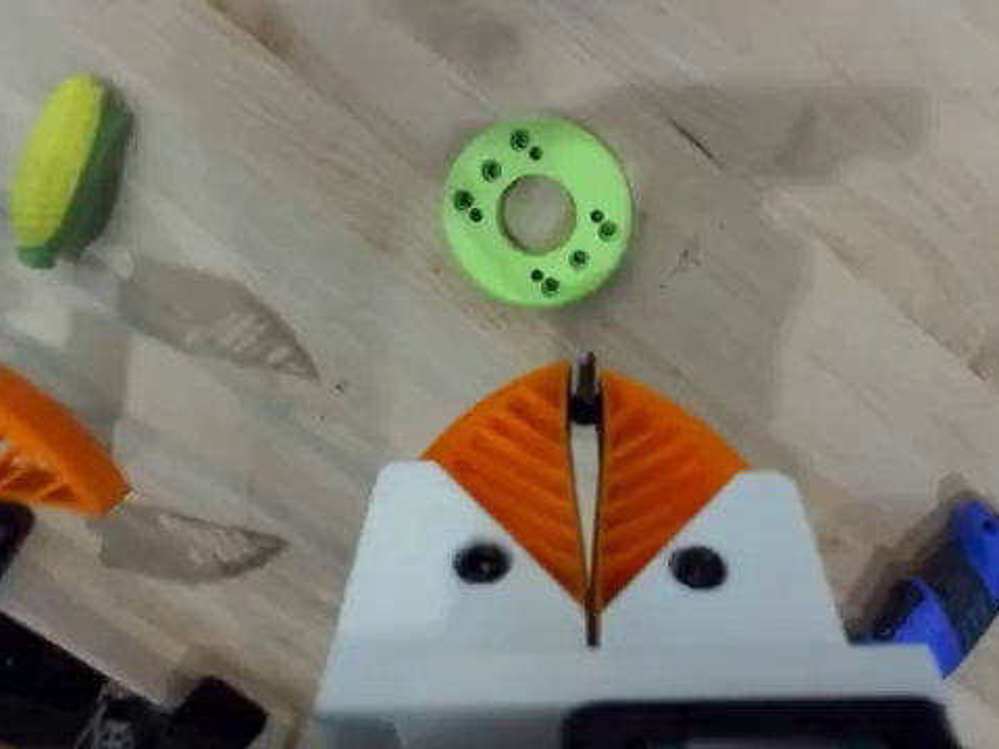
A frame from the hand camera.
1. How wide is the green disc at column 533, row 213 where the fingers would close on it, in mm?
I'd estimate 87 millimeters.
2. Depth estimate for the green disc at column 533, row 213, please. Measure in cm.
About 37.0 centimeters.
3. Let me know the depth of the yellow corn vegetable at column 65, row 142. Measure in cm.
I'd say 34.4 centimeters.
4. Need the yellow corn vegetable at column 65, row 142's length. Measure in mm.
That's around 98 millimeters.
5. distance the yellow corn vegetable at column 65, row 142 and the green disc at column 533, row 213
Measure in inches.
They're about 8.4 inches apart.
